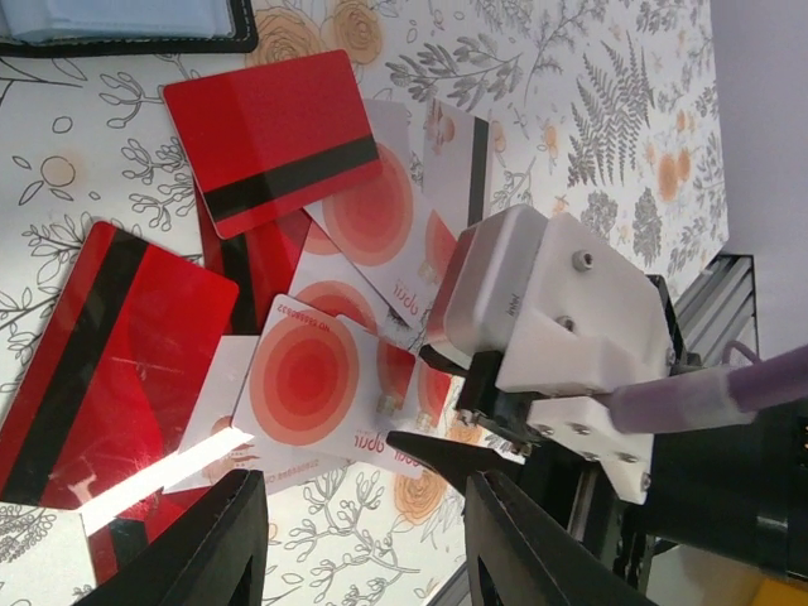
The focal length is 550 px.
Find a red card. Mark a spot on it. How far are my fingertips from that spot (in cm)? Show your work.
Where the fingertips would meet: pixel (369, 499), depth ≈ 9.5 cm
Red card: pixel (272, 125), depth ≈ 20.5 cm
Ahead = object depth − fingertip depth = 20.5 − 9.5 = 11.0 cm
Right of the fingertips ≈ -3.4 cm
Down from the fingertips ≈ -10.1 cm
Distance = √(ahead² + right² + down²) = √(11.0² + (-3.4)² + (-10.1)²) = 15.3 cm
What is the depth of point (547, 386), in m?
0.13
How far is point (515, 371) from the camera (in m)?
0.13
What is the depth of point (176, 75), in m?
0.18
